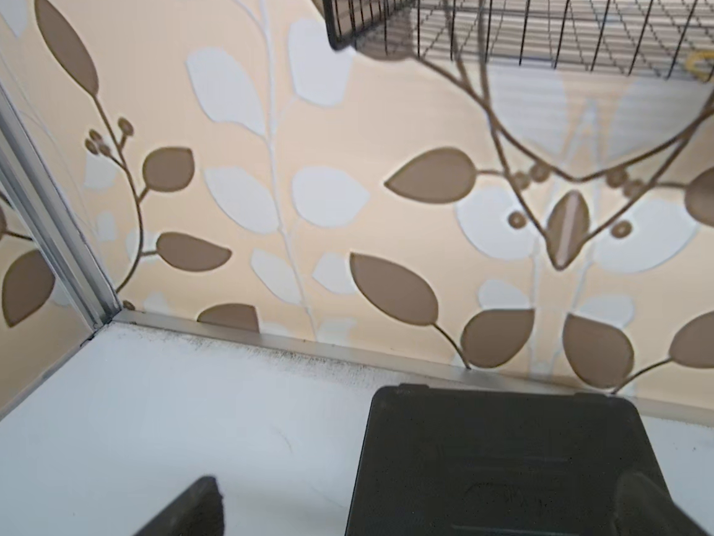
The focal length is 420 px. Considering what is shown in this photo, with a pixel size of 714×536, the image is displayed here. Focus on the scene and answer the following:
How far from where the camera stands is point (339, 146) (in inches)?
15.01

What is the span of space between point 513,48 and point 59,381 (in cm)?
59.8

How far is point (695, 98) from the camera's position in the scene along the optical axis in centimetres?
26.1

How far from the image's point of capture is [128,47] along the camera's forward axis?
1.323 feet

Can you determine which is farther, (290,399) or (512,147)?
(290,399)

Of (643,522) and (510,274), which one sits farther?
(510,274)

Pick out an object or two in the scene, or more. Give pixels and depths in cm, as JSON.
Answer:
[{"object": "black case", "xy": [505, 463], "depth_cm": 30.4}]

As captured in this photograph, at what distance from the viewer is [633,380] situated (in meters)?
0.405

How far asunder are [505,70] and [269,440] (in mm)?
385

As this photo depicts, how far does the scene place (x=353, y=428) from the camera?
0.431 meters

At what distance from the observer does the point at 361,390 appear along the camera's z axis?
18.50 inches

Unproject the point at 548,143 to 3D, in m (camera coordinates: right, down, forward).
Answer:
(0.154, -0.093, 0.314)

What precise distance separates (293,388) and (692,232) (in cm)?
41.7

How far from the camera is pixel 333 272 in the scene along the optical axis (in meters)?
0.467

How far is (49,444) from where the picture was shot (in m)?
0.478

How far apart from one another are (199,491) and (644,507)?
96 mm

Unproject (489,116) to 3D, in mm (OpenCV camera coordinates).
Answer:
(107, -112, 320)

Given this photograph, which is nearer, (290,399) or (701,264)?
(701,264)
